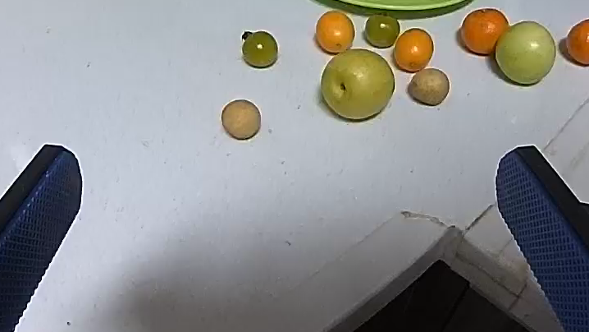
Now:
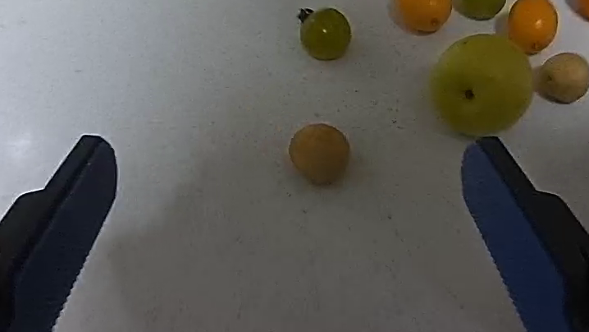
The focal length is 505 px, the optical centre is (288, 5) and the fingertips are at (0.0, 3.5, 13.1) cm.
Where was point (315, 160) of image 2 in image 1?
[237, 124]
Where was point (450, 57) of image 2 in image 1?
[333, 63]
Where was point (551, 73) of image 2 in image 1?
[416, 81]
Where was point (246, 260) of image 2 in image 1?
[185, 180]
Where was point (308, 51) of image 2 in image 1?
[246, 60]
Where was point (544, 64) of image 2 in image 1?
[414, 76]
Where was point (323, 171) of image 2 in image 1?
[242, 131]
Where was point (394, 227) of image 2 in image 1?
[284, 168]
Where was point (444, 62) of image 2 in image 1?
[329, 66]
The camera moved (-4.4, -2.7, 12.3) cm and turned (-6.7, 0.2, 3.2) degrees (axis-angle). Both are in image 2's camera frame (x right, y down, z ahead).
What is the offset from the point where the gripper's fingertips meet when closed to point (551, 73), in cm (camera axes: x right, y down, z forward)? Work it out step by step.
Match in image 1: (416, 81)
Lens distortion: too large to triangulate
Depth ≈ 23.7 cm
Right of the camera ≈ 13.8 cm
Down from the camera ≈ 3.6 cm
Offset = (right, down, depth) − fingertips = (13.8, 3.6, 23.7) − (0.0, 3.5, 13.1) = (13.8, 0.1, 10.6) cm
If I closed now, would that point be between the fingertips? no
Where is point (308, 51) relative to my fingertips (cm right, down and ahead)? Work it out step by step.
Match in image 1: (246, 60)
Lens distortion: small
Corrected for the turn = (246, 60) rotated by (6.7, -0.2, -3.2) degrees = (246, 3)
Shift in x = 246 − 308 = -62 px
Pixels from centre = 246 − 288 = -42 px
Depth = (focal length × move right − pixels from centre × move ahead) ÷ shift = (505 × (-4.4) − (-42) × 12.3) ÷ (-62) = (-2222 − (-516.6)) ÷ (-62) = -1705.4 ÷ (-62) = 27.5 cm
Right of the camera = (x − centre x) × depth ÷ focal length = (308 − 288) × 27.5 ÷ 505 = 1.1 cm
Down from the camera = (y − centre y) × depth ÷ focal length = (51 − 5) × 27.5 ÷ 505 = 2.5 cm
Offset = (right, down, depth) − fingertips = (1.1, 2.5, 27.5) − (0.0, 3.5, 13.1) = (1.1, -1.0, 14.4) cm
If I closed now, would that point be between the fingertips? no
